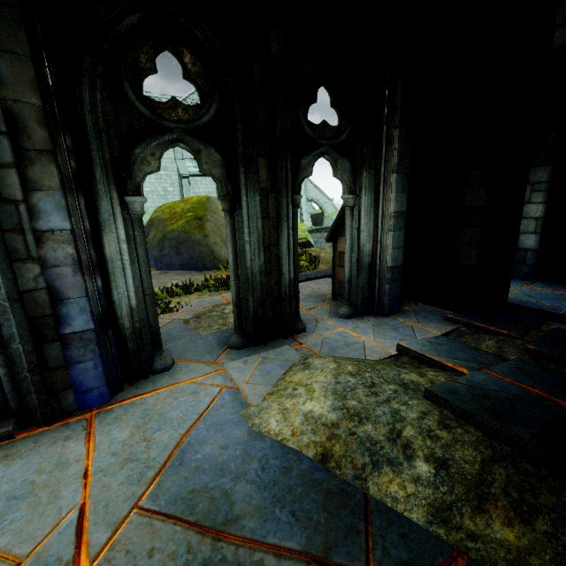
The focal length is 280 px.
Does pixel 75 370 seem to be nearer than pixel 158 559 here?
No

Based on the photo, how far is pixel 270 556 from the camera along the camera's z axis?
1698mm

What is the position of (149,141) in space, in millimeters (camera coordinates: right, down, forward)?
(-1485, -1584, 3158)

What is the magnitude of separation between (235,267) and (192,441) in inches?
87.3

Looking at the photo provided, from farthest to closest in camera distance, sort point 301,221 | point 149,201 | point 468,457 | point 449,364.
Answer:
point 301,221
point 149,201
point 449,364
point 468,457

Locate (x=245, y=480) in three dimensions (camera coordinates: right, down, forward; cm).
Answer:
(-29, 152, 218)

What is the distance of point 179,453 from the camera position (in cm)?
245

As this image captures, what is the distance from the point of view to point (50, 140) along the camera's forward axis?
2.49 meters

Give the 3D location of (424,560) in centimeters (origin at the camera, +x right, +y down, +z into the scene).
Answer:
(83, 162, 166)

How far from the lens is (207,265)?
12.2 m

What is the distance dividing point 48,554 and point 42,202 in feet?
8.59

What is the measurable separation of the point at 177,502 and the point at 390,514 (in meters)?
1.49

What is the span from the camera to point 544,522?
5.55 ft

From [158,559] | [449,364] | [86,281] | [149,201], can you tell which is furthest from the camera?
[149,201]

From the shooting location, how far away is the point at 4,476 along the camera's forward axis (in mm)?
2295

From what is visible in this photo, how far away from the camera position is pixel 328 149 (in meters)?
4.42

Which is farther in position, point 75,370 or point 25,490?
point 75,370

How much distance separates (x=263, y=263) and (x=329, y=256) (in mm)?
7711

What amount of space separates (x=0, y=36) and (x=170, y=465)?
3.66m

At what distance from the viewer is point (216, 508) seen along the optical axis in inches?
78.0

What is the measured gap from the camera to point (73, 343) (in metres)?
2.87

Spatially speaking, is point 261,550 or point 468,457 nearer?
point 261,550

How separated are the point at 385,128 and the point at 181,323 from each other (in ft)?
16.0
